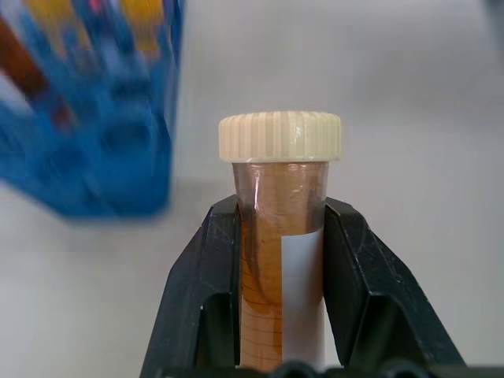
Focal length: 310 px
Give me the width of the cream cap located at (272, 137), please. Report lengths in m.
0.012
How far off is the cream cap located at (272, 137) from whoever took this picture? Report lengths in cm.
7.4
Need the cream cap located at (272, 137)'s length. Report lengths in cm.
3.1
